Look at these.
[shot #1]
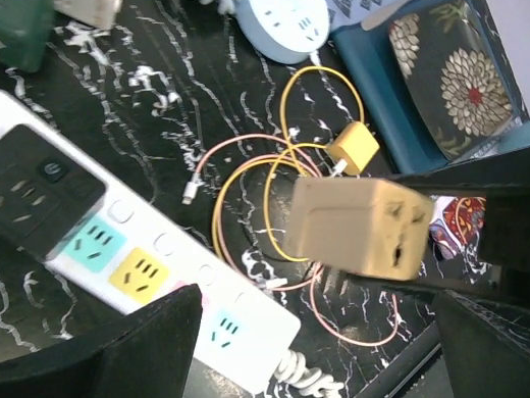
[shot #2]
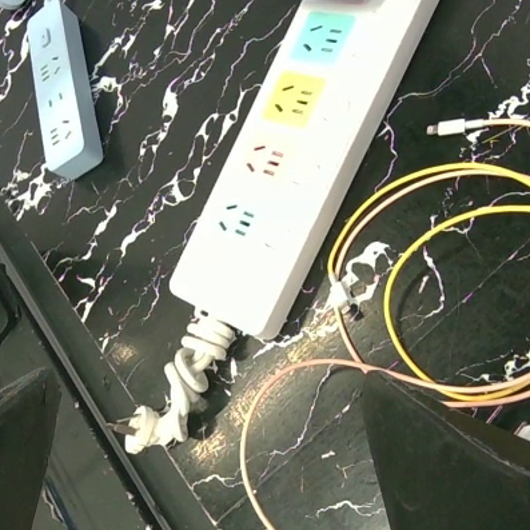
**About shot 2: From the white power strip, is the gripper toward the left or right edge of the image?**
left

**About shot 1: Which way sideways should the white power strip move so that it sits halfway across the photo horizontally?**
right

